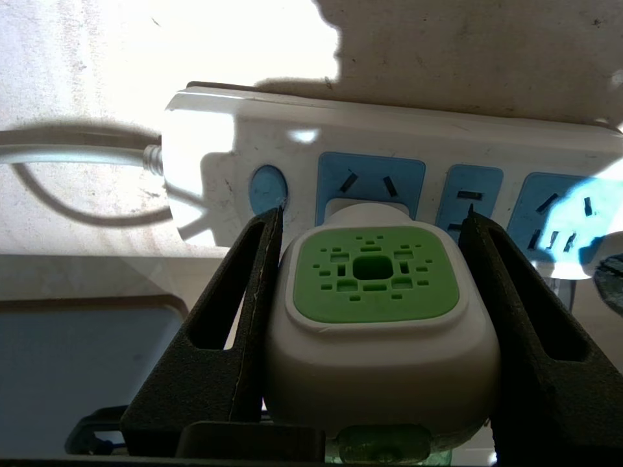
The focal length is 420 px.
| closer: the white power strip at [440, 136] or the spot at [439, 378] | The spot at [439, 378] |
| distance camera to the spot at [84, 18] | 14.9cm |
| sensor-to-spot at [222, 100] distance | 13.9cm |
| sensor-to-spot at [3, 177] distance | 18.8cm |
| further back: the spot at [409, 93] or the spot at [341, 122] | The spot at [409, 93] |
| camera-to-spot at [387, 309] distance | 8.0cm |
